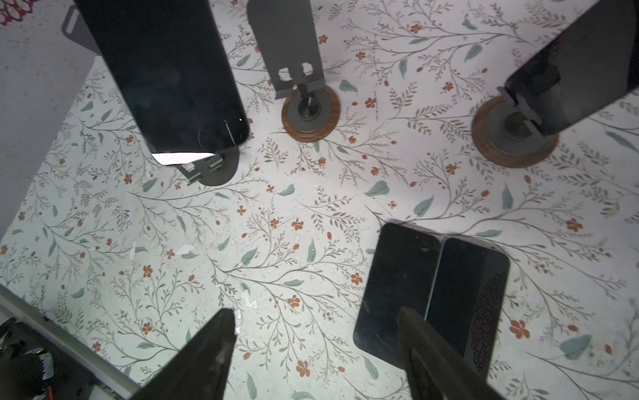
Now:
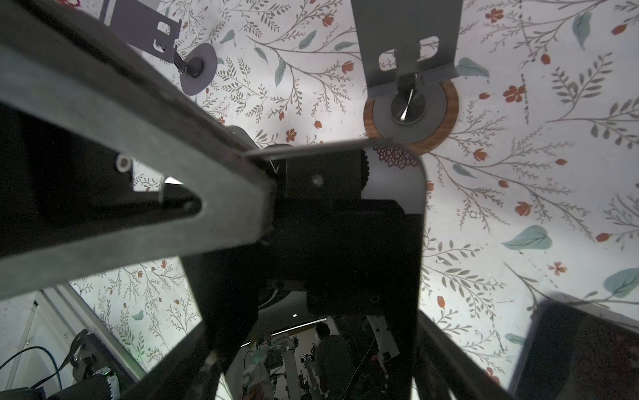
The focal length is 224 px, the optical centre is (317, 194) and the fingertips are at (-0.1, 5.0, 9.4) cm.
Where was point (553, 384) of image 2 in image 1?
[387, 272]
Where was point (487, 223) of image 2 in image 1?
[356, 181]
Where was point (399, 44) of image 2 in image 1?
[288, 64]
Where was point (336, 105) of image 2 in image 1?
[263, 107]
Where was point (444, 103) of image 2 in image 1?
[330, 106]
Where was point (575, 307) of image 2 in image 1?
[400, 225]
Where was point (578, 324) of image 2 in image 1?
[400, 233]
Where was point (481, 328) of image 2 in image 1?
[352, 248]
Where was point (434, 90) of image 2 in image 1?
[324, 98]
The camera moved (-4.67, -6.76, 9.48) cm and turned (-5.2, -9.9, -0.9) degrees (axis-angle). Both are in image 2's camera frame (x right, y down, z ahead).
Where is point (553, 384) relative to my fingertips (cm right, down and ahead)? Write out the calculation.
In image 1: (387, 272)
Lens distortion: small
Without the rotation = (387, 272) rotated by (5.2, 9.9, 0.9) degrees = (428, 256)
Shift in y = 256 - 384 = -128 px
Pixels from centre = 256 - 194 = 62 px
Depth = (focal length * move down - pixels from centre * move ahead) / shift = (224 * (-6.76) - 62 * 9.48) / (-128) = (-1514.24 - 587.76) / (-128) = -2102 / (-128) = 16.4 cm
Right of the camera: about 17.4 cm
Down from the camera: about 13.1 cm
From the fingertips = (right, down, depth) - fingertips = (17.4, 13.1, 16.4) - (-0.1, 5.0, 9.4) = (17.5, 8.1, 7.0) cm
Between the fingers? no
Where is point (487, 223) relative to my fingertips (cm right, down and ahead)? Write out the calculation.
In image 1: (356, 181)
Lens distortion: small
Without the rotation = (356, 181) rotated by (5.2, 9.9, 0.9) degrees = (399, 160)
Shift in x = 399 - 487 = -88 px
Pixels from centre = 399 - 317 = 82 px
Depth = (focal length * move right - pixels from centre * move ahead) / shift = (224 * (-4.67) - 82 * 9.48) / (-88) = (-1046.08 - 777.36) / (-88) = -1823.44 / (-88) = 20.7 cm
Right of the camera = (x - centre x) * depth / focal length = (487 - 317) * 20.7 / 224 = 15.7 cm
Down from the camera = (y - centre y) * depth / focal length = (223 - 194) * 20.7 / 224 = 2.7 cm
From the fingertips = (right, down, depth) - fingertips = (15.7, 2.7, 20.7) - (-0.1, 5.0, 9.4) = (15.8, -2.3, 11.3) cm
Between the fingers? no
